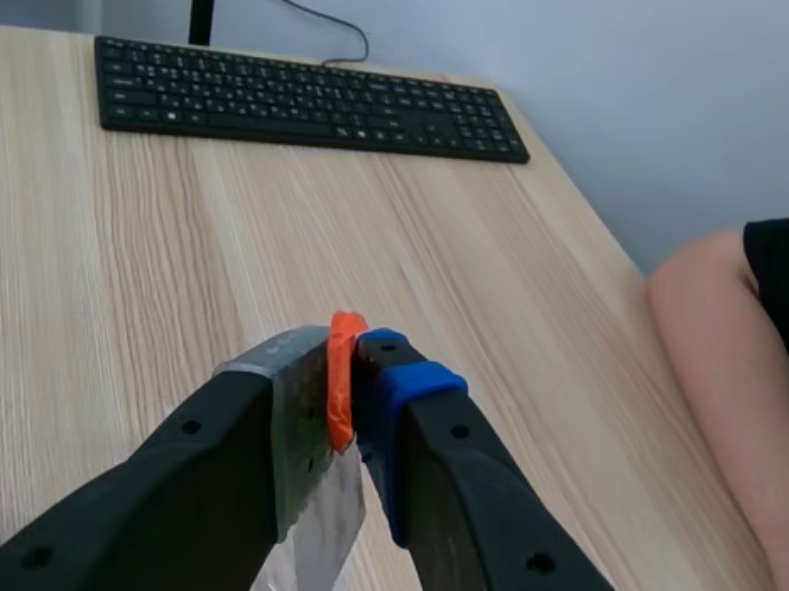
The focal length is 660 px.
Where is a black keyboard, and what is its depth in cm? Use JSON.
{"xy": [156, 88], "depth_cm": 55.4}
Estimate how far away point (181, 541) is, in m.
0.079
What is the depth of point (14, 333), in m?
0.385
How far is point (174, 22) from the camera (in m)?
0.872
